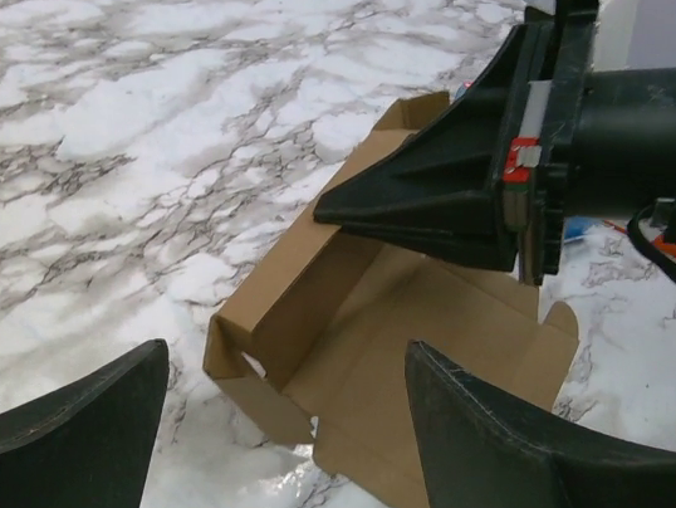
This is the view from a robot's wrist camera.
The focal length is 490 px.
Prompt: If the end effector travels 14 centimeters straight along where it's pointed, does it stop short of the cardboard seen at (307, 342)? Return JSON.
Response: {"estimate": false}

